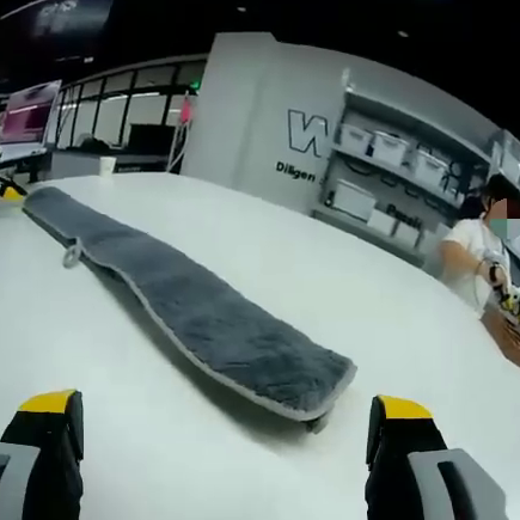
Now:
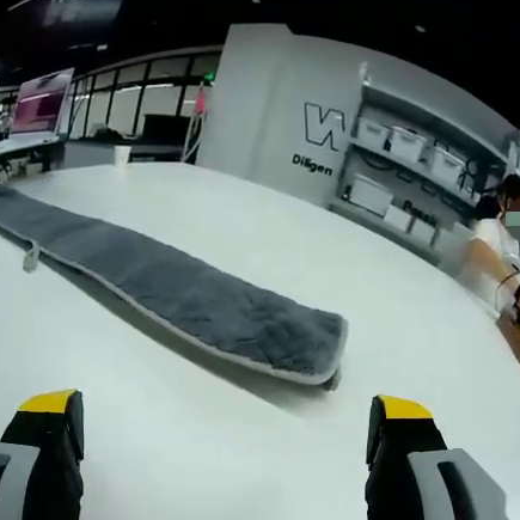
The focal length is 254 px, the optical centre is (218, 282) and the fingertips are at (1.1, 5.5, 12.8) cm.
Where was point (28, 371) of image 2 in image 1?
[25, 366]
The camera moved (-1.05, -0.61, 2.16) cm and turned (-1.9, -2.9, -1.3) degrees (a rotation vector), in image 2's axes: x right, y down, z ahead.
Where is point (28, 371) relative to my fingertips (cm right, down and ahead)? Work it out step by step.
Match in image 1: (25, 366)
Lens distortion: noticeable, but triangulation still works here
Corrected for the turn = (25, 366) rotated by (1.9, 2.9, 1.3) degrees = (45, 350)
Disparity in y = 350 - 371 = -21 px
Pixels from centre = 350 - 282 = 68 px
Depth = (focal length * move down - pixels from centre * move ahead) / disparity = (254 * (-0.61) - 68 * 2.16) / (-21) = (-154.94 - 146.88) / (-21) = -301.82 / (-21) = 14.4 cm
Right of the camera ≈ -14.5 cm
Down from the camera ≈ 6.8 cm
Offset = (right, down, depth) - fingertips = (-14.5, 6.8, 14.4) - (1.1, 5.5, 12.8) = (-15.6, 1.3, 1.6) cm
Between the fingers? no
